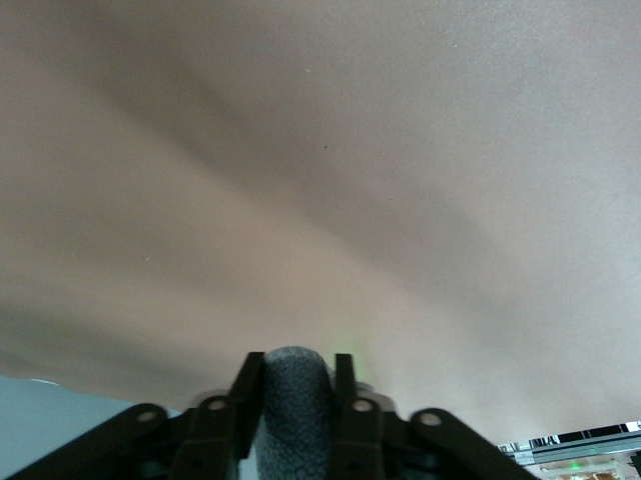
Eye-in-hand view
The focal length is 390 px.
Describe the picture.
A black two-fingered gripper holds a fuzzy grey-blue cloth in front of a large, plain pale surface, with a light blue area at lower left and some equipment at lower right.
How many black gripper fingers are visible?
Two fingers
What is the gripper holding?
It is holding a soft, fuzzy grey-blue piece of fabric.
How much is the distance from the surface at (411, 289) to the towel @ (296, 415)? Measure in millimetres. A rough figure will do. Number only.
319
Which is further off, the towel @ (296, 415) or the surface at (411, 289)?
surface at (411, 289)
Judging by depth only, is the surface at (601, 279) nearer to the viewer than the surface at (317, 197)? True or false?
False.
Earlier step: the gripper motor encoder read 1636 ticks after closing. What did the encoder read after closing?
The encoder read 1636 ticks.
